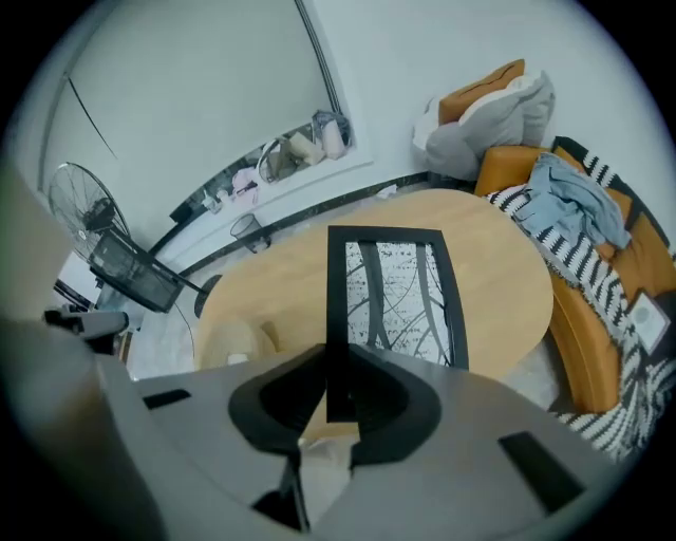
> Quick one: depth of point column 242, row 204?
A. 90 inches
B. 62 inches
C. 42 inches
D. 133 inches
C
> Quick one: depth of point column 270, row 221?
A. 31 inches
B. 49 inches
B
> Quick one: depth of point column 454, row 172?
A. 4 inches
B. 24 inches
C. 7 inches
D. 13 inches
B
> Quick one: depth of point column 479, row 299?
A. 5 inches
B. 20 inches
C. 10 inches
D. 40 inches
C
> Quick one: depth of point column 203, row 198?
A. 42 inches
B. 135 inches
C. 24 inches
D. 76 inches
A
